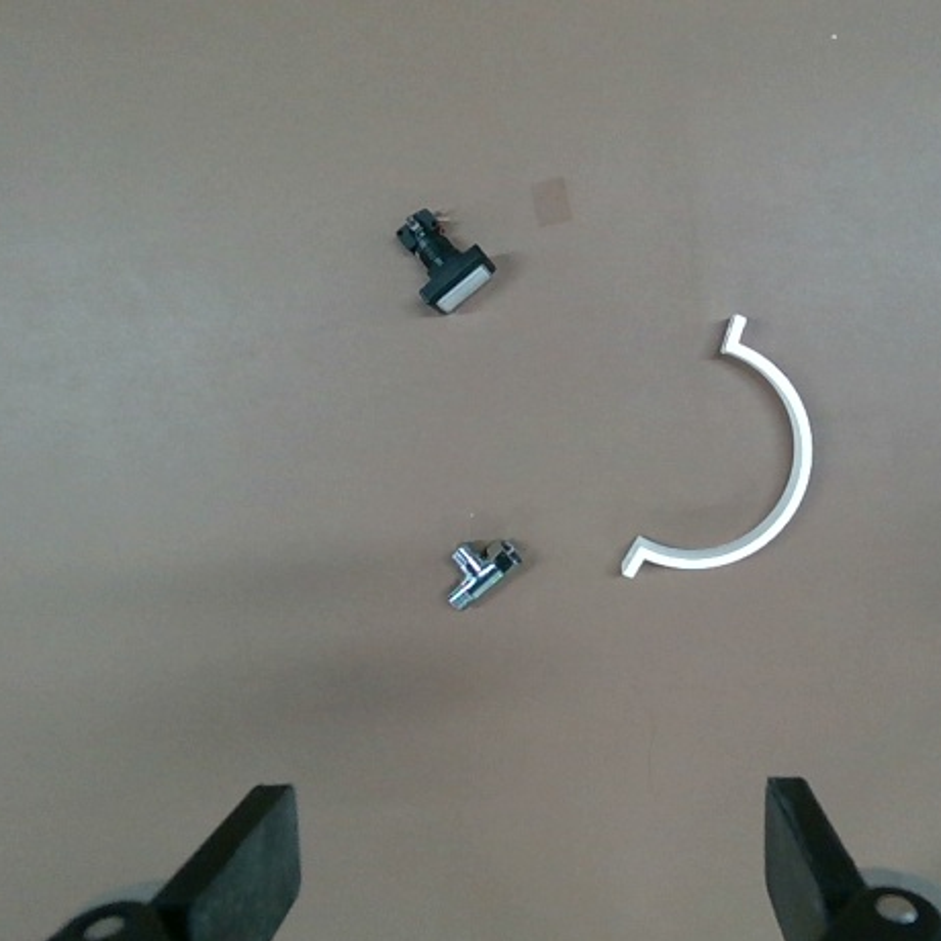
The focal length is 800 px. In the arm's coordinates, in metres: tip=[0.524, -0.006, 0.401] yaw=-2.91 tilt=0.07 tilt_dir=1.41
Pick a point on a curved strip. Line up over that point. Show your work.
Curved strip: pixel (645, 551)
Where the gripper would land: (586, 498)
Offset right in the picture ≈ 0.041 m
Offset up in the picture ≈ -0.037 m
Picture right, in the arm's axes = (cos(yaw), sin(yaw)) = (cos(-2.91), sin(-2.91)) = (-0.973, -0.230)
Picture up, in the arm's axes = (-sin(yaw), cos(yaw)) = (0.230, -0.973)
Move = offset right * picture right + offset up * picture up = 0.041 * (-0.973, -0.230) + (-0.037) * (0.230, -0.973) = (-0.048, 0.027) m
Target = tip + move = (0.524, -0.006) + (-0.048, 0.027) = (0.476, 0.021) m
Distance to move = sqrt((-0.048)^2 + 0.027^2) = 0.055 m
Lined up before the move (within 0.02 m)? 0.055 >= 0.02, so no
